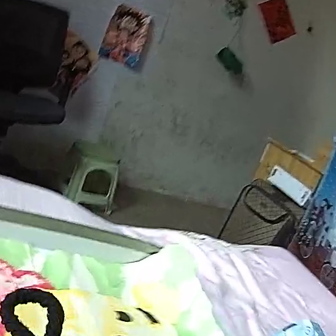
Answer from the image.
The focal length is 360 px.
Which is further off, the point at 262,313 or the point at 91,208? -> the point at 91,208
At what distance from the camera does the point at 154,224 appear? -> 6.9 feet
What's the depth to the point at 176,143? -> 8.3 feet
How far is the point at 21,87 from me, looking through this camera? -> 5.5 feet
